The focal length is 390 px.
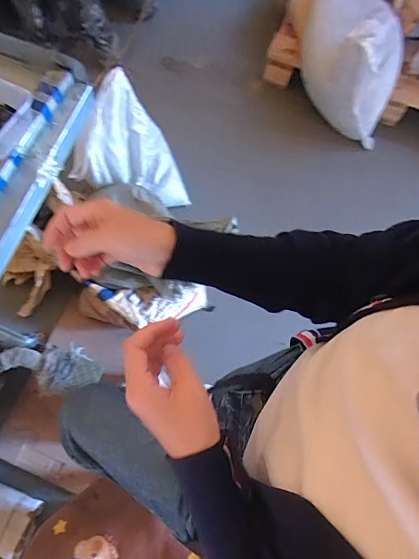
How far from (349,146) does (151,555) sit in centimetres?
164.9

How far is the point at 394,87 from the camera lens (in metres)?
1.601

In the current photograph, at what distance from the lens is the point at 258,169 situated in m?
2.028

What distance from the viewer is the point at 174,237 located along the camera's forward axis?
0.338m

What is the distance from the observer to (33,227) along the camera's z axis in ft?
3.990

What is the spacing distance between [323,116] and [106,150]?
903 millimetres

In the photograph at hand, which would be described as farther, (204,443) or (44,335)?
(44,335)

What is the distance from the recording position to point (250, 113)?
1751 millimetres

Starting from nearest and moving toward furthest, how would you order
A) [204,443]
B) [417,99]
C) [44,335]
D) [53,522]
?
[204,443] < [53,522] < [44,335] < [417,99]

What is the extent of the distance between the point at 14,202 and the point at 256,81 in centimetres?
138.7

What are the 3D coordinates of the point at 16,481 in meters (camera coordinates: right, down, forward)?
(-0.616, 0.644, 1.112)

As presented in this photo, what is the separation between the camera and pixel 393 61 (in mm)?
1502

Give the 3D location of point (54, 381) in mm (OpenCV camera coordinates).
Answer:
(-473, 311, 1114)

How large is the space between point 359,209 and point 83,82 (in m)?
1.738

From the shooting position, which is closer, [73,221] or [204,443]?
[204,443]

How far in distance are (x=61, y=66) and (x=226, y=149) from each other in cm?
137.4

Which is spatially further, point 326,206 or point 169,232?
point 326,206

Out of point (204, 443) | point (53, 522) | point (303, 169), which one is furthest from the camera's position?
point (303, 169)

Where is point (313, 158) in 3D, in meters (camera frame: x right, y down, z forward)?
(0.449, -0.517, 1.900)

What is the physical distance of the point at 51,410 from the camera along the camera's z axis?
3.853 ft

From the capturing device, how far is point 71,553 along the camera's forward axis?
0.674 m

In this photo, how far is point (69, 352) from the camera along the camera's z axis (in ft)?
3.763

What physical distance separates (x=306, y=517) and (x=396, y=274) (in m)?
0.164
